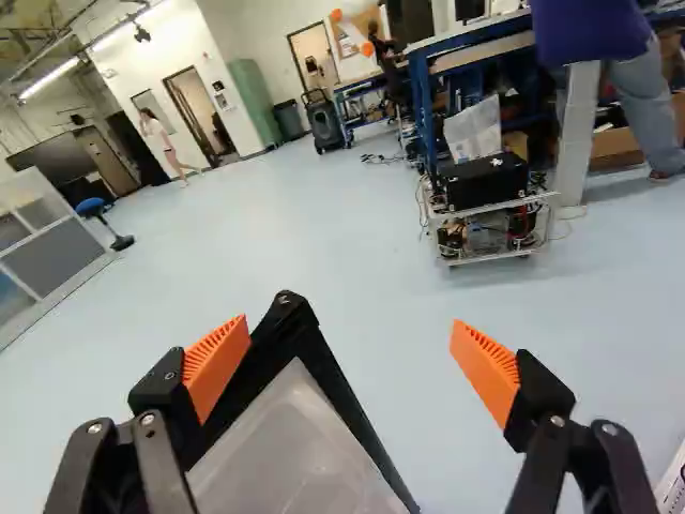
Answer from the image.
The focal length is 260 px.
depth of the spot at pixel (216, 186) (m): 5.0
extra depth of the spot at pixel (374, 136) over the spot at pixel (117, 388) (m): 3.3
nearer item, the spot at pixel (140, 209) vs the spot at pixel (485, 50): spot at pixel (485, 50)
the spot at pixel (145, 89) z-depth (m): 5.6
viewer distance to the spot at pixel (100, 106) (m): 6.2
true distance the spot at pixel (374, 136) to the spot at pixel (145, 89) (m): 5.5
